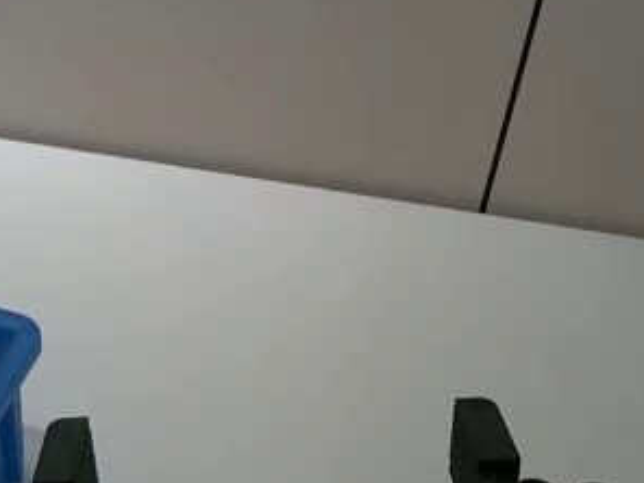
When you look at this photo, can you tell me which of the two, the surface at 392,205 or the surface at 288,477, is positioned farther away from the camera that took it?
Answer:
the surface at 392,205
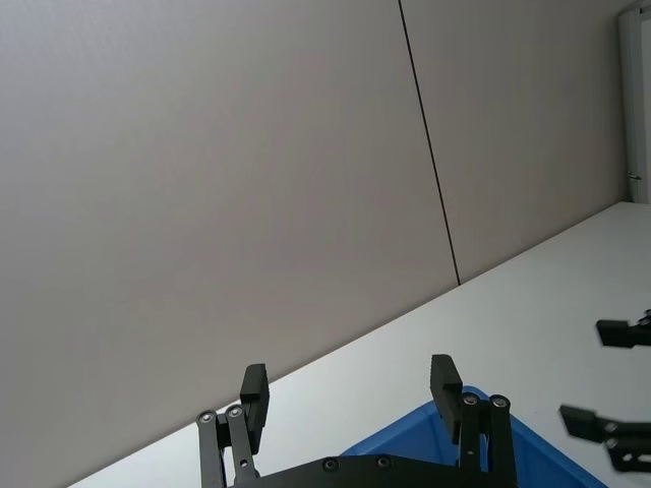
When you look at this photo, can you tell me which of the two, the surface at 359,342 or the surface at 360,417, is positioned farther away from the camera that took it?
Answer:
the surface at 359,342
